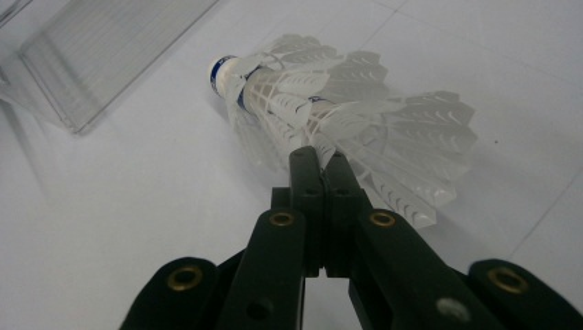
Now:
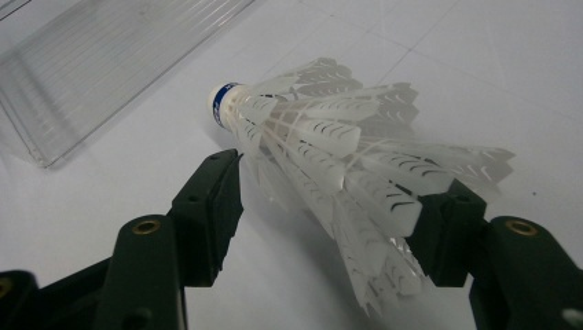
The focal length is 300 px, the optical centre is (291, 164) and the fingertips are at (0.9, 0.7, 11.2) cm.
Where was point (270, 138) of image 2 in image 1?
[255, 108]
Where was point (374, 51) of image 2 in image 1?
[362, 14]
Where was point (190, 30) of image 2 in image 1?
[193, 3]
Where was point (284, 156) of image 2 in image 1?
[265, 125]
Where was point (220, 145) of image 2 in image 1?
[218, 111]
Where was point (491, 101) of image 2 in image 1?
[468, 56]
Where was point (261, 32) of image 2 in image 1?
[257, 1]
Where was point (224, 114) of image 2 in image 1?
[220, 87]
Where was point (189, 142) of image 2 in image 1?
[193, 108]
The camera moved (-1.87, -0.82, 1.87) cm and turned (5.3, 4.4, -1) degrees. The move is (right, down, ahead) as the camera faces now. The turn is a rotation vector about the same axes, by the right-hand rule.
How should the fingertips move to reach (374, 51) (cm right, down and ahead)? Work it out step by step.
In image 1: (362, 14)
Lens distortion: small
With the camera's turn undone = (362, 14) rotated by (-5.3, -4.4, 1) degrees = (338, 50)
Parallax in x = 338 - 374 = -36 px
Pixels from centre = 338 - 291 = 47 px
Depth = (focal length * move right - pixels from centre * move ahead) / parallax = (300 * (-1.87) - 47 * 1.87) / (-36) = (-561 - 87.89) / (-36) = -648.89 / (-36) = 18.0 cm
Right of the camera = (x - centre x) * depth / focal length = (374 - 291) * 18.0 / 300 = 5.0 cm
Down from the camera = (y - centre y) * depth / focal length = (51 - 164) * 18.0 / 300 = -6.8 cm
From the fingertips = (right, down, depth) - fingertips = (5.0, -6.8, 18.0) - (0.9, 0.7, 11.2) = (4.1, -7.5, 6.8) cm
Would the fingertips close on that exact spot? no
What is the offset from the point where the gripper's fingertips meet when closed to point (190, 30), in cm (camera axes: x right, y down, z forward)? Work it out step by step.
In image 1: (193, 3)
Lens distortion: small
With the camera's turn undone = (193, 3) rotated by (-5.3, -4.4, 1) degrees = (174, 32)
Parallax in x = 174 - 190 = -16 px
Pixels from centre = 174 - 291 = -117 px
Depth = (focal length * move right - pixels from centre * move ahead) / parallax = (300 * (-1.87) - (-117) * 1.87) / (-16) = (-561 - (-218.79)) / (-16) = -342.21 / (-16) = 21.4 cm
Right of the camera = (x - centre x) * depth / focal length = (190 - 291) * 21.4 / 300 = -7.2 cm
Down from the camera = (y - centre y) * depth / focal length = (30 - 164) * 21.4 / 300 = -9.6 cm
From the fingertips = (right, down, depth) - fingertips = (-7.2, -9.6, 21.4) - (0.9, 0.7, 11.2) = (-8.1, -10.3, 10.2) cm
Would the fingertips close on that exact spot? no
